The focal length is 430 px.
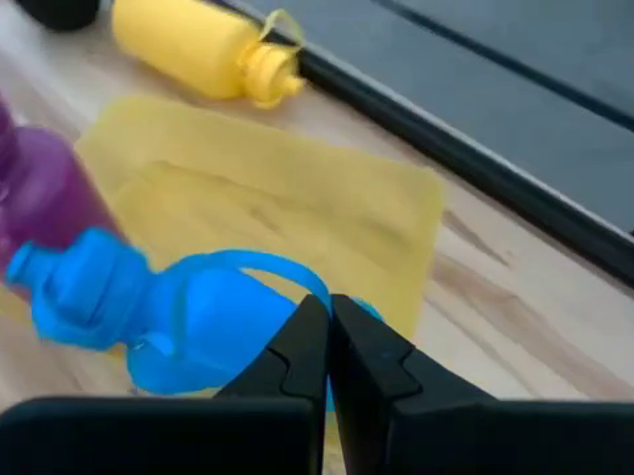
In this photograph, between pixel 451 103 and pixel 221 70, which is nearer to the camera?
pixel 221 70

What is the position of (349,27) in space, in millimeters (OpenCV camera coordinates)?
(139, -927, 1906)

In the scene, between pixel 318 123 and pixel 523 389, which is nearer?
pixel 523 389

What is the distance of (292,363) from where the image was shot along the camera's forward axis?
6.9 cm

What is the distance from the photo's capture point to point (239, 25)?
37.3 cm

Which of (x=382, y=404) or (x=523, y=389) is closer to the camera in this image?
(x=382, y=404)

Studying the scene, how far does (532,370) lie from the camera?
300 mm

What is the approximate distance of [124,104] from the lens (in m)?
0.32

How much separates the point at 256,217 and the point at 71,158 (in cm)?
16.4

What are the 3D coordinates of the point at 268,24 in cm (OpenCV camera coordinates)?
(-4.5, -19.6, 39.2)

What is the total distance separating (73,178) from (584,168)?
1.72 m

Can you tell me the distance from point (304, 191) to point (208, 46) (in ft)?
0.51

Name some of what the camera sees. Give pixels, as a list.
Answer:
- blue bottle (173, 317)

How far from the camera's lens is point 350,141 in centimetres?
39.8

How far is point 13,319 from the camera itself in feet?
0.96

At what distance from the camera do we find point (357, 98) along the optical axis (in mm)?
410

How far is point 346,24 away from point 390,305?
74.18 inches

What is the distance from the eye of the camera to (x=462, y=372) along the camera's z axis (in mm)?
296
